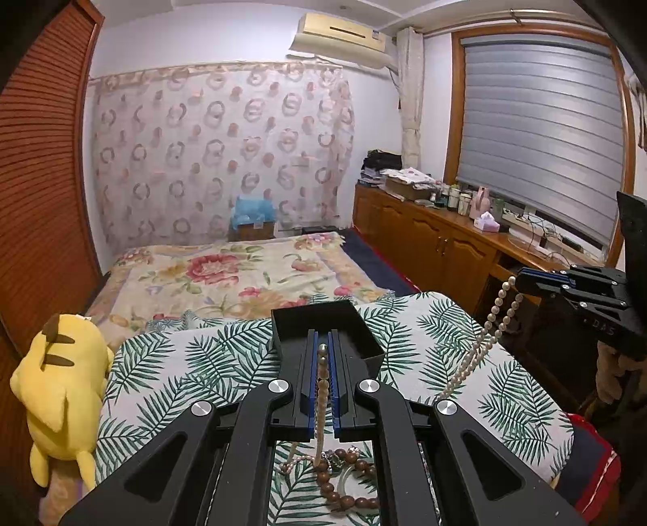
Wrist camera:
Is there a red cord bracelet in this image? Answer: no
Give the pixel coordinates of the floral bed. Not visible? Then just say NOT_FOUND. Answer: x=227, y=275
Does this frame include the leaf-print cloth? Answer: yes
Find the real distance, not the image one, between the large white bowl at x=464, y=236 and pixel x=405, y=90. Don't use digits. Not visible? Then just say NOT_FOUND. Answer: NOT_FOUND
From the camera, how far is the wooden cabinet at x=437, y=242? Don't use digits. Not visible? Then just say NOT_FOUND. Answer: five feet
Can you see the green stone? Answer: no
